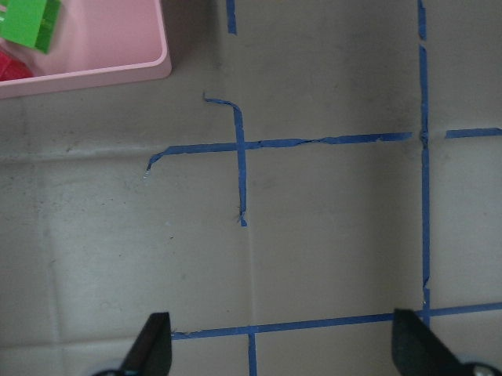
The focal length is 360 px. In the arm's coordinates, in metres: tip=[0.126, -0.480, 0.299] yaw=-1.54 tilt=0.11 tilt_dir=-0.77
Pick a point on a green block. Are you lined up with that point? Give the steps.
Green block: at (28, 19)
Spot straight below the gripper: (244, 225)
Offset right in the picture: about -0.227 m
Offset up in the picture: about 0.235 m
Picture right, in the arm's axes = (cos(yaw), sin(yaw)) = (cos(-1.54), sin(-1.54)) = (0.031, -1.000)
Picture up, in the arm's axes = (-sin(yaw), cos(yaw)) = (1.000, 0.031)
Move = offset right * picture right + offset up * picture up = -0.227 * (0.031, -1.000) + 0.235 * (1.000, 0.031) = (0.228, 0.234) m
New position = tip + move = (0.126, -0.480) + (0.228, 0.234) = (0.354, -0.246) m
Length of the move = sqrt(0.228^2 + 0.234^2) = 0.327 m
Lined up (within 0.02 m)? 0.327 >= 0.02, so no
